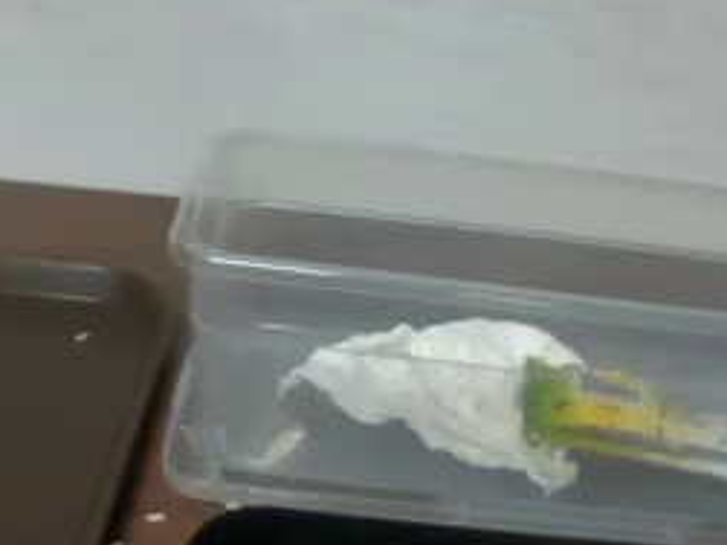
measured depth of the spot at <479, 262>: 469 mm
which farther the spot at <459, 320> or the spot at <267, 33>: the spot at <267, 33>
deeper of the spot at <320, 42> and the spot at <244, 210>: the spot at <320, 42>
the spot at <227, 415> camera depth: 396 mm
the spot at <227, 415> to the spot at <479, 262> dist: 151 mm
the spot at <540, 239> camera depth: 463 mm
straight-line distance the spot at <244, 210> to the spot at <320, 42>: 192 mm
